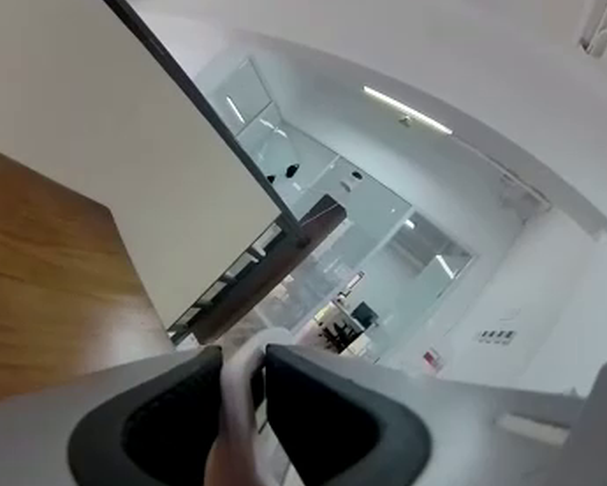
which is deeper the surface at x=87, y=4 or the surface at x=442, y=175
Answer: The surface at x=442, y=175 is farther.
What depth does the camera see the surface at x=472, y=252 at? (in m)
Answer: Its depth is about 2.96 m.
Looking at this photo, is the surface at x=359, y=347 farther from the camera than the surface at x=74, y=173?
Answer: yep
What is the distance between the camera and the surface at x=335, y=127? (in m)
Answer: I'd say 3.64 m.
